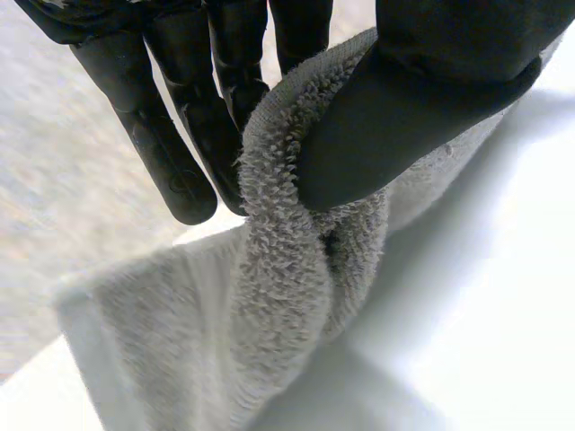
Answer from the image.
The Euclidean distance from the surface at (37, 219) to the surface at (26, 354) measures 0.212 meters.
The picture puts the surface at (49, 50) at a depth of 0.518 meters.
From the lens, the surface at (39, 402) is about 0.429 meters away.
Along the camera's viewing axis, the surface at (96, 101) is 0.555 meters out.
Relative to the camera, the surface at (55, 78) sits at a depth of 0.525 meters.
